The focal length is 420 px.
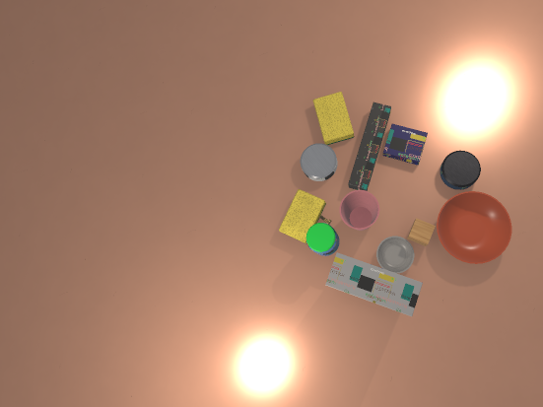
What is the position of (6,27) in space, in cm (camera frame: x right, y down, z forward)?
(-71.9, -48.6, 127.4)

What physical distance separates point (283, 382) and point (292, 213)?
1.217 feet

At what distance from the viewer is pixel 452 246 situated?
0.87m

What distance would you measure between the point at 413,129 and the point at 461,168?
0.14 meters

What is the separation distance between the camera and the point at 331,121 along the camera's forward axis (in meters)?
0.97

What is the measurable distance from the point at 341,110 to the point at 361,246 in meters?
0.32

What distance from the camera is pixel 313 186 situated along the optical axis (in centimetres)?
98.6

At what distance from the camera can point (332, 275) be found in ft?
2.35

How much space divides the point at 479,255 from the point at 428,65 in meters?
0.47

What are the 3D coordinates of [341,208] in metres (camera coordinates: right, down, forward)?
(0.145, 0.010, 0.852)

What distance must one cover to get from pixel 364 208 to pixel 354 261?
25.9cm

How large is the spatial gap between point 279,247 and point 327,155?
0.24 meters

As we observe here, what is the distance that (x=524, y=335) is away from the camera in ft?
2.68

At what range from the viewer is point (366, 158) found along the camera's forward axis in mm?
930

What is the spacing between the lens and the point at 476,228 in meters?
0.88

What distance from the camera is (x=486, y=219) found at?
2.867ft

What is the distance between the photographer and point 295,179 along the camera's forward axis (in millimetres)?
1000

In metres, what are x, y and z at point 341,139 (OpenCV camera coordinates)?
(0.167, -0.152, 0.979)
